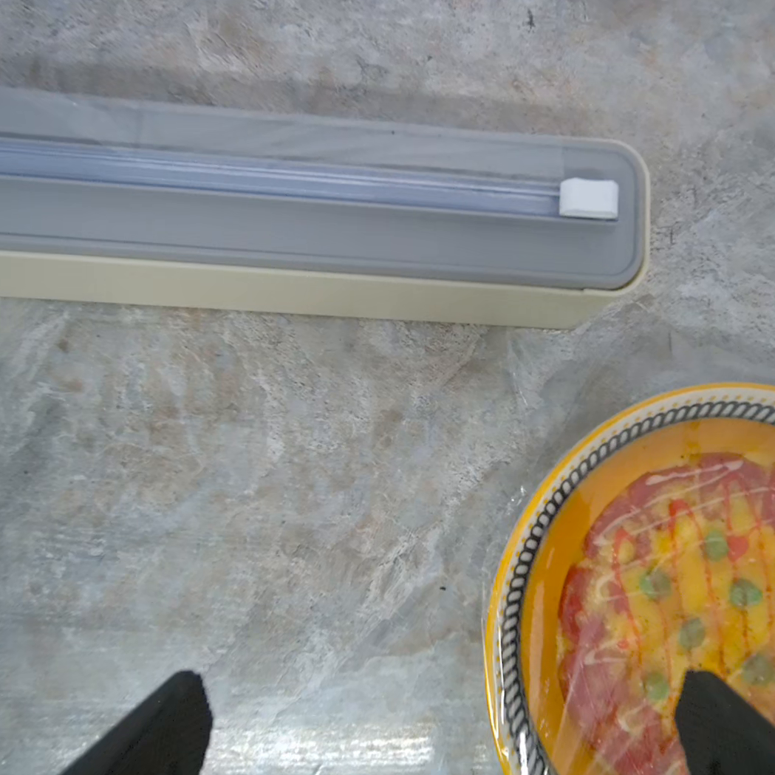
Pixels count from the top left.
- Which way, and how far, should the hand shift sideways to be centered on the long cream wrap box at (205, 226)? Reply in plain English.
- Relative to the jaws, the side-to-side position of the long cream wrap box at (205, 226) is 86 millimetres left.
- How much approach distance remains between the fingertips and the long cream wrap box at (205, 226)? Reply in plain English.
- Counting only the direction the gripper points, the long cream wrap box at (205, 226) is ahead of the jaw tips by 115 millimetres.
